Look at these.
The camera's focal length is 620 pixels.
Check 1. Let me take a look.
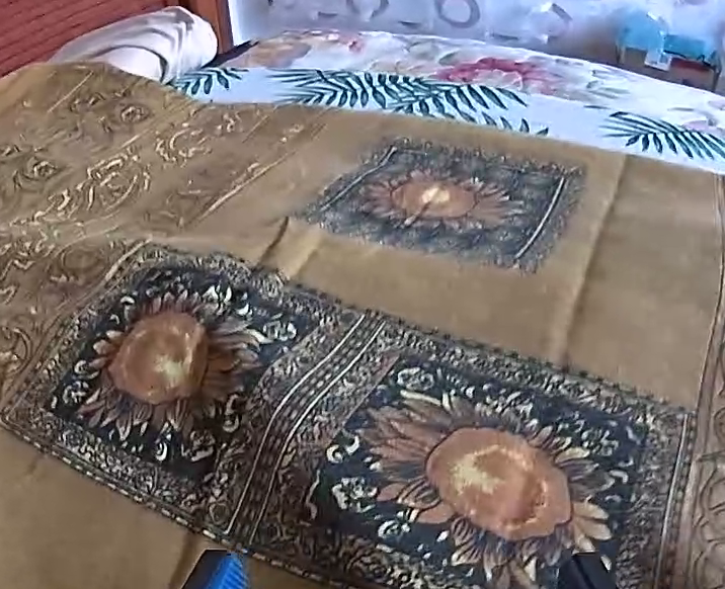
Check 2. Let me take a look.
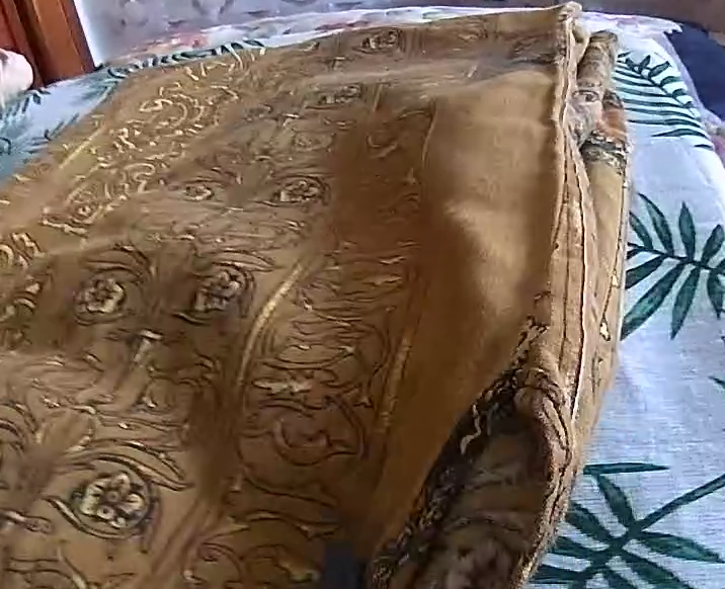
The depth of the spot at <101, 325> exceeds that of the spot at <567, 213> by 31 mm.
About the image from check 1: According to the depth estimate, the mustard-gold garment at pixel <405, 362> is 174 mm from the camera.
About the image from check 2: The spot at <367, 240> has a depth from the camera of 185 mm.
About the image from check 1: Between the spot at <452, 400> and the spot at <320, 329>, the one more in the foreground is the spot at <452, 400>.
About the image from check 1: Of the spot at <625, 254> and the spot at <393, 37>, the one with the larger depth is the spot at <393, 37>.
